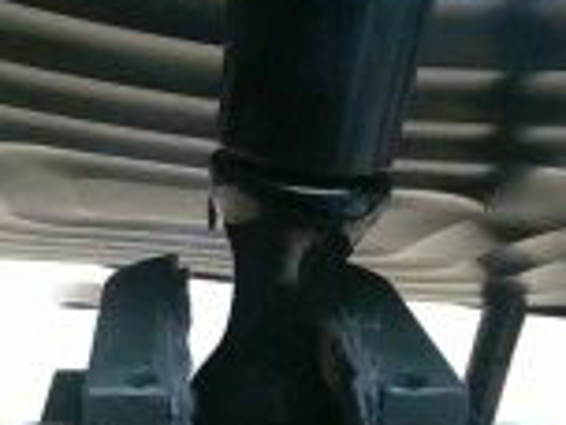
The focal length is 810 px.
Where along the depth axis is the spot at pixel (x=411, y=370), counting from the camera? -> 82 millimeters
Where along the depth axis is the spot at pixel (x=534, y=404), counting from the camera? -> 464 millimeters
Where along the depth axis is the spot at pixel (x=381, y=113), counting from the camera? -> 78 millimeters
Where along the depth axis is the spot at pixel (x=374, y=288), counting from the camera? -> 100 millimeters
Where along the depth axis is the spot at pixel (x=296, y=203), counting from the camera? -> 80 millimeters
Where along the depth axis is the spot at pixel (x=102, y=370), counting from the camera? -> 80 millimeters
